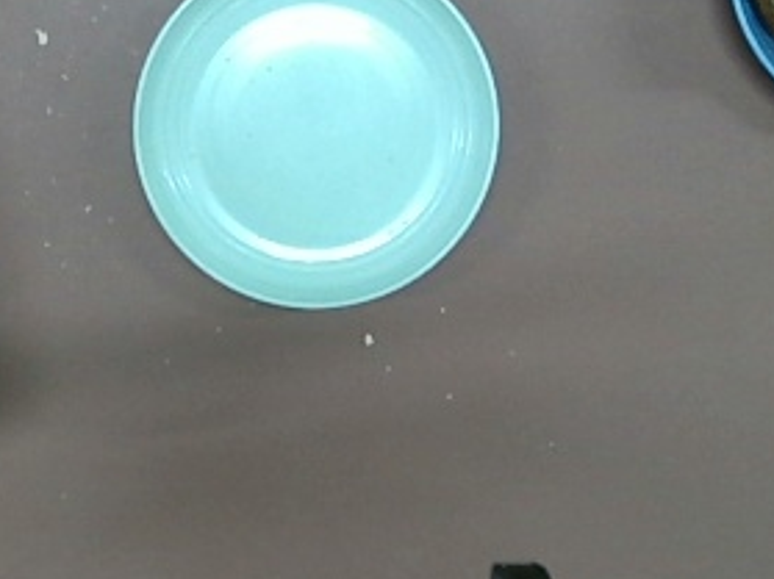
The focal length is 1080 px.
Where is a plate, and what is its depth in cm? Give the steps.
Location: (320, 114)
Endpoints: (134, 126), (497, 126)
Size in the image = 497 - 134 = 363 px
Actual size ≈ 19.9 cm
Depth = focal length * actual size / size in the image = 1080 * 19.9 / 363 = 59.2 cm
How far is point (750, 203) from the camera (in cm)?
60.8
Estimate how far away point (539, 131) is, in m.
0.607
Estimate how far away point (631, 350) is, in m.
0.619
